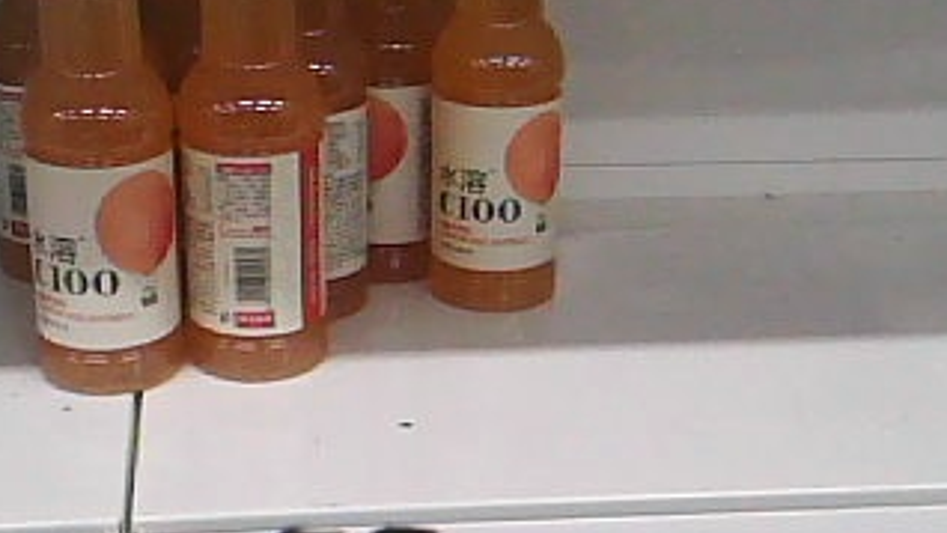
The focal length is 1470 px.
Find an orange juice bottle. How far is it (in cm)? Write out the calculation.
Pixel: (251, 123)
Edges: (183, 148), (320, 146)
Apparent size = √((320 − 183)² + (148 − 146)²) = 137 px
Physical size ≈ 5.7 cm
Distance from the camera = focal length × physical size / apparent size = 1470 × 5.7 / 137 = 61.2 cm
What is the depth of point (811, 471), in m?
0.585
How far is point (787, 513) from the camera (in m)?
0.562
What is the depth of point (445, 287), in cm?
73.2
